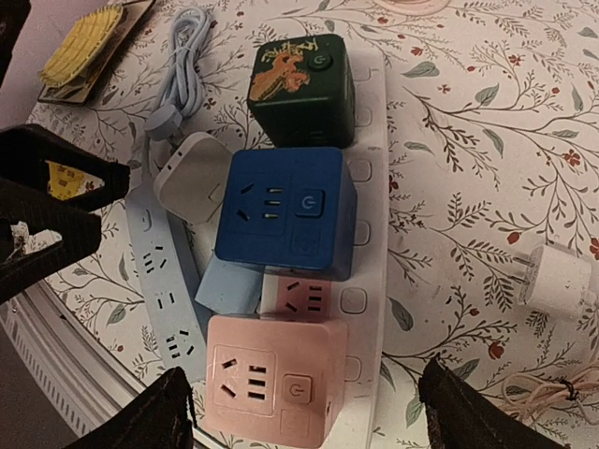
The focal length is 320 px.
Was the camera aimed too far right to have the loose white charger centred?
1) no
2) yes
1)
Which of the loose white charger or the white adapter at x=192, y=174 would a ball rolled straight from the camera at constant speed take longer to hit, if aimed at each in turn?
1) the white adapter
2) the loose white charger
1)
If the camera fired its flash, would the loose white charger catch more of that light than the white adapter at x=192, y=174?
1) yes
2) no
1)
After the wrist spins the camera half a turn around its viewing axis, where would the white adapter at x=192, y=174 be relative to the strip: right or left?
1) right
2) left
1)
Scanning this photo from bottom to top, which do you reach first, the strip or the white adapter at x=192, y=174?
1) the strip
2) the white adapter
1)
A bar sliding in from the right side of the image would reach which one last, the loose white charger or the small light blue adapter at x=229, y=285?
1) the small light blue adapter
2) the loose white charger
1)
